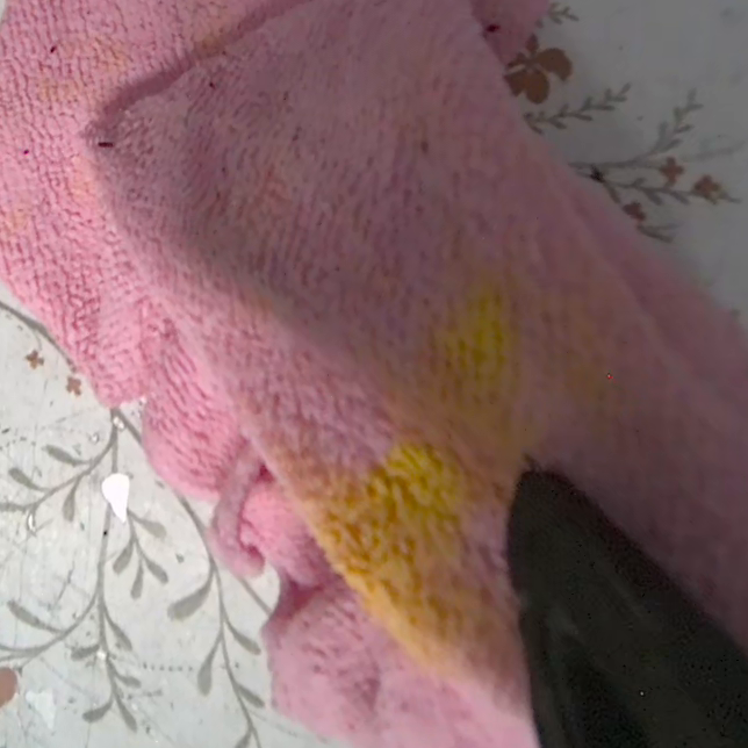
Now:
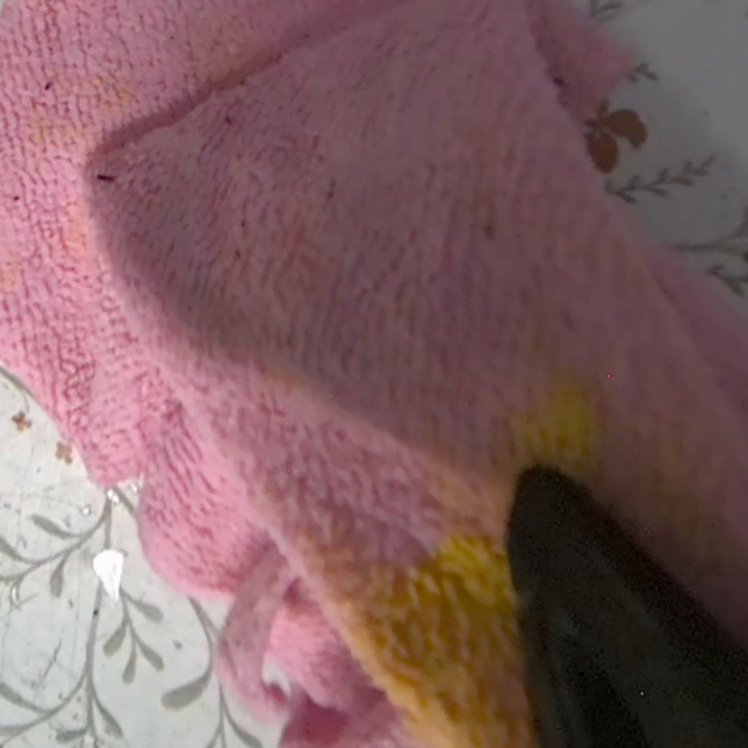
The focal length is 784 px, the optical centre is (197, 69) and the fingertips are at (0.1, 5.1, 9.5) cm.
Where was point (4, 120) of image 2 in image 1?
[14, 81]
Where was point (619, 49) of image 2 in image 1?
out of view
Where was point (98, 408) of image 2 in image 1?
[104, 332]
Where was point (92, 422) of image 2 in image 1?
[99, 346]
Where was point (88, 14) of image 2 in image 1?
out of view
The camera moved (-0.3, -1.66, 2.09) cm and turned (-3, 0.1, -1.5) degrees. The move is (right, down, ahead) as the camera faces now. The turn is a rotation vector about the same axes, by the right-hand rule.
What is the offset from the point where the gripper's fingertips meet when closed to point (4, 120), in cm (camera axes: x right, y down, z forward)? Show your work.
Same point in image 1: (14, 81)
Lens distortion: small
Without the rotation = (14, 81) rotated by (3, -0.1, 1.5) degrees = (13, 35)
Disparity in y = 35 - 120 = -85 px
Pixels from centre = 35 - 69 = -34 px
Depth = (focal length · move down - pixels from centre · move ahead) / disparity = (784 · (-1.66) - (-34) · 2.09) / (-85) = (-1301.44 - (-71.06)) / (-85) = -1230.38 / (-85) = 14.5 cm
Right of the camera = (x - centre x) · depth / focal length = (4 - 197) · 14.5 / 784 = -3.6 cm
Down from the camera = (y - centre y) · depth / focal length = (120 - 69) · 14.5 / 784 = 0.9 cm
From the fingertips = (right, down, depth) - fingertips = (-3.6, 0.9, 14.5) - (0.1, 5.1, 9.5) = (-3.7, -4.2, 5.0) cm
Between the fingers? no
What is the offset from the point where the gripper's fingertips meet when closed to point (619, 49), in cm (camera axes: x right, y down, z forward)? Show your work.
Same point in image 1: out of view, so can't triangulate
Depth by eye ≈ 12.6 cm
Right of the camera = (x - centre x) · depth / focal length = (619 - 197) · 12.6 / 784 = 6.8 cm
Down from the camera = (y - centre y) · depth / focal length = (49 - 69) · 12.6 / 784 = -0.3 cm
From the fingertips = (right, down, depth) - fingertips = (6.8, -0.3, 12.6) - (0.1, 5.1, 9.5) = (6.7, -5.4, 3.1) cm
Between the fingers? no
